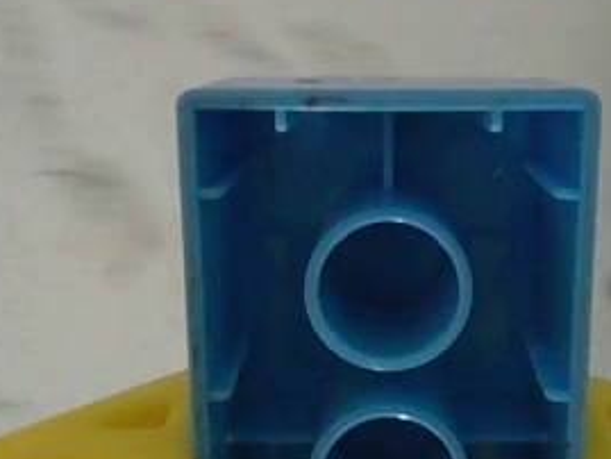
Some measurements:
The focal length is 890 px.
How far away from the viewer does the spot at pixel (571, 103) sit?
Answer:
~6.5cm.
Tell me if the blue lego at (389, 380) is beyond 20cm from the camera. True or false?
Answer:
False.
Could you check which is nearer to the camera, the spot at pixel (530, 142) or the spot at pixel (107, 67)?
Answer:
The spot at pixel (530, 142).
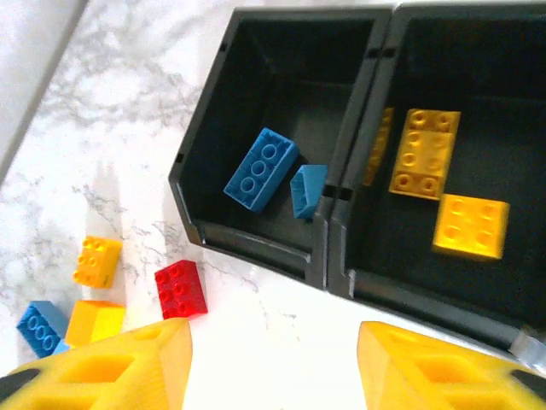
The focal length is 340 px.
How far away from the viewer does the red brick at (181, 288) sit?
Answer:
~28.1cm.
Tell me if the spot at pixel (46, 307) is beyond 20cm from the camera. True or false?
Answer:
True.
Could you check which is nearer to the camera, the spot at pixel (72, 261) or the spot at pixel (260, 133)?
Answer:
The spot at pixel (260, 133).
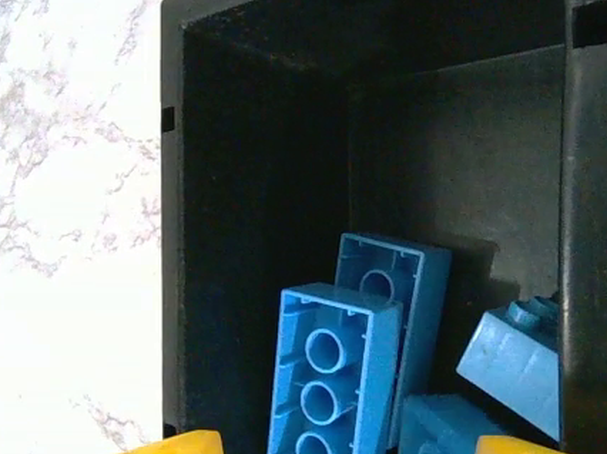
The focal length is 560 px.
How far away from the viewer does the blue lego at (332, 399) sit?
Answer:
~16.4cm.
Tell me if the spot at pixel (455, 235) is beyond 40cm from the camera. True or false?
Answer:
False.
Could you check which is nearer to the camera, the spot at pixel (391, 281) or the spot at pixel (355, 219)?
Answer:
The spot at pixel (391, 281).
